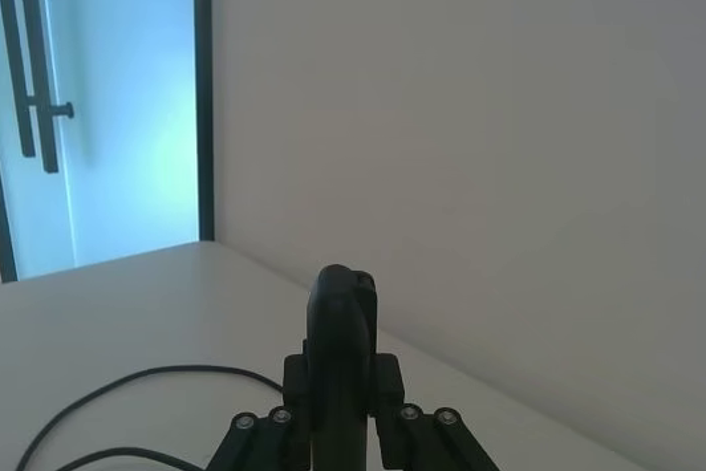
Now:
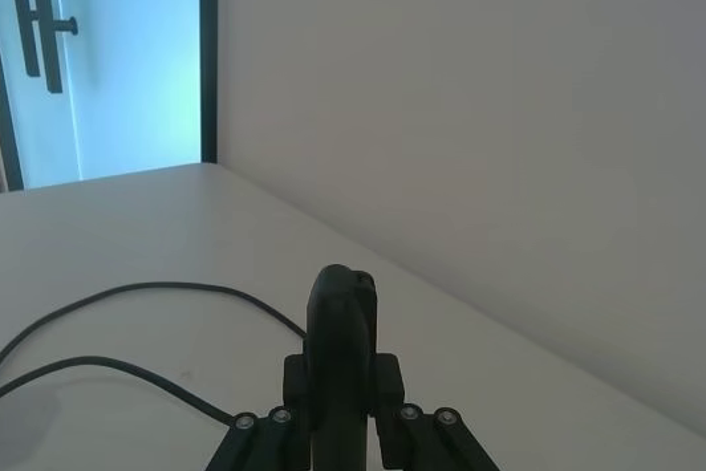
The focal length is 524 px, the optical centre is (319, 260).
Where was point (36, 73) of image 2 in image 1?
[32, 153]
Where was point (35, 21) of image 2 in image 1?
[32, 106]
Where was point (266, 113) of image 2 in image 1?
[260, 195]
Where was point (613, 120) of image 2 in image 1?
[579, 205]
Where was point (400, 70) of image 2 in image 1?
[385, 159]
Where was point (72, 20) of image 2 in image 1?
[68, 105]
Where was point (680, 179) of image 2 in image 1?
[641, 257]
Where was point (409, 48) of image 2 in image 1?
[393, 140]
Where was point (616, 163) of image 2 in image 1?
[585, 243]
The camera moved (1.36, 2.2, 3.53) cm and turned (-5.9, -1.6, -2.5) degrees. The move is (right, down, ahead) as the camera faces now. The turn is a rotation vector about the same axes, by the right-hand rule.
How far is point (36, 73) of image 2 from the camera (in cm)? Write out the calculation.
Same point in image 1: (32, 153)
Lens distortion: small
Without the rotation = (32, 153) rotated by (5.9, 1.6, 2.5) degrees = (49, 85)
Parallax in x = 49 − 36 = 13 px
Pixels from centre = 49 − 319 = -270 px
Depth = (focal length × move right − pixels from centre × move ahead) ÷ parallax = (524 × 1.36 − (-270) × 3.53) ÷ 13 = (712.64 − (-953.1)) ÷ 13 = 1665.74 ÷ 13 = 128.1 cm
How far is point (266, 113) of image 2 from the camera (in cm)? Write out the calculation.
Same point in image 1: (260, 195)
Lens distortion: small
Without the rotation = (260, 195) rotated by (5.9, 1.6, 2.5) degrees = (278, 137)
Parallax in y = 137 − 113 = 24 px
Pixels from centre = 137 − 260 = -123 px
Depth = (focal length × move down − pixels from centre × move ahead) ÷ parallax = (524 × 2.2 − (-123) × 3.53) ÷ 24 = (1152.8 − (-434.19)) ÷ 24 = 1586.99 ÷ 24 = 66.1 cm
